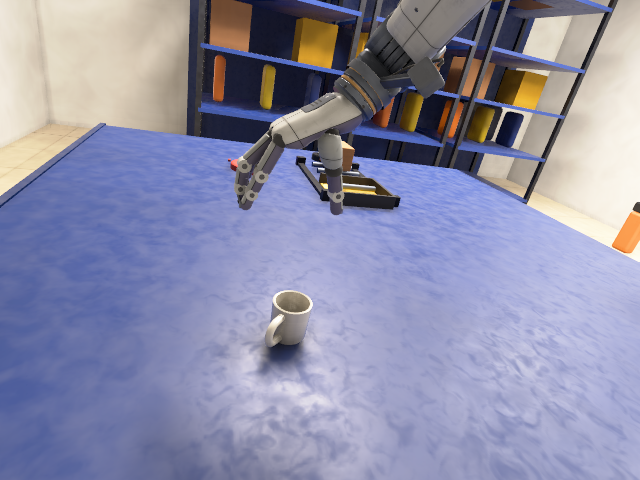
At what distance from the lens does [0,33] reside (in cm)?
318.2

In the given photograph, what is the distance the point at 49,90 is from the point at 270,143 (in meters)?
5.03

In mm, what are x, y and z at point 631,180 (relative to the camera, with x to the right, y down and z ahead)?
(3811, -728, 4501)

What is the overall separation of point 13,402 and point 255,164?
0.37 metres

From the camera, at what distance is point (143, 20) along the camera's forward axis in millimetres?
4071

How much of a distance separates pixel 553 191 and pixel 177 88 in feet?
17.82

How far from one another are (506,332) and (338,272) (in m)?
0.34

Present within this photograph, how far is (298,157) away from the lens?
150.2cm

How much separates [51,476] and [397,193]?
1268 mm

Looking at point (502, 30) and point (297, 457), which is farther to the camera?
point (502, 30)

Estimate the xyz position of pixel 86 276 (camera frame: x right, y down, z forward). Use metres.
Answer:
(-0.390, 0.061, 0.614)

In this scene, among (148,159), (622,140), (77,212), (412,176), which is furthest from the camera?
(622,140)

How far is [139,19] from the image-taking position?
4.06m

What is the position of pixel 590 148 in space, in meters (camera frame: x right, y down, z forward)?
(3.674, -1.243, 4.996)

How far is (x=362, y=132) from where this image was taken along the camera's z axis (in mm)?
3796

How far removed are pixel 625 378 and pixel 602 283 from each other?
1.451 ft

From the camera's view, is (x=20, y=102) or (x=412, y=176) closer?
(x=412, y=176)

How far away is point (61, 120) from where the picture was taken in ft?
14.11

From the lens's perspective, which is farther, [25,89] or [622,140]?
[622,140]

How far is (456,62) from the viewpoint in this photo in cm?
437.3

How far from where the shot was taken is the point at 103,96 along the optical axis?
4.30 metres

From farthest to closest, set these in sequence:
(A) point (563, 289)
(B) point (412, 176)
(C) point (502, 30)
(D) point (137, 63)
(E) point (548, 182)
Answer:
(E) point (548, 182), (C) point (502, 30), (D) point (137, 63), (B) point (412, 176), (A) point (563, 289)

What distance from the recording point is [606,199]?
476.8cm
